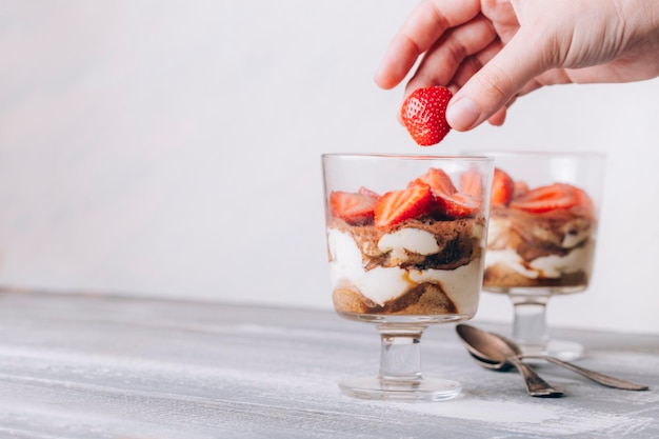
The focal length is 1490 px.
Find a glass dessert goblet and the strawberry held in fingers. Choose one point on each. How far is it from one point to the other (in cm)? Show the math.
Glass dessert goblet: pixel (404, 256), depth ≈ 71.2 cm
Strawberry held in fingers: pixel (426, 115), depth ≈ 74.1 cm
Offset in the image plane ≈ 7.1 cm
Depth offset = 74.1 - 71.2 = 2.9 cm
Straight-line distance = √(offset in the image plane² + depth offset²) = √(7.1² + 2.9²) = 7.7 cm
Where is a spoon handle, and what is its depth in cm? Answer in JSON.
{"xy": [592, 374], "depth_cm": 76.7}
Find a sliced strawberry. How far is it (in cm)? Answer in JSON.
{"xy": [546, 198], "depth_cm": 85.0}
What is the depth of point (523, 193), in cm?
85.3
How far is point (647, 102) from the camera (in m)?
1.008
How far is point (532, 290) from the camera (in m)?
0.852
